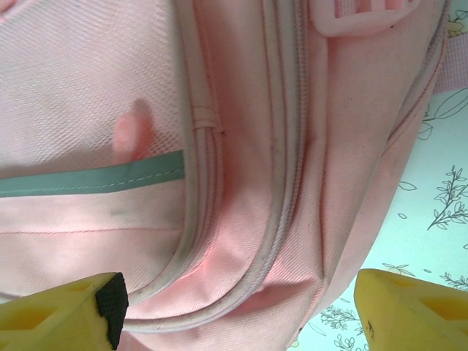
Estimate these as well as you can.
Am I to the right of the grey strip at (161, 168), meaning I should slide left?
yes

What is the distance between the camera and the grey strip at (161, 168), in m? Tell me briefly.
About 0.105 m.

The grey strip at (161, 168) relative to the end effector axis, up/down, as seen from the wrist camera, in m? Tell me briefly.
0.030 m up in the wrist view.

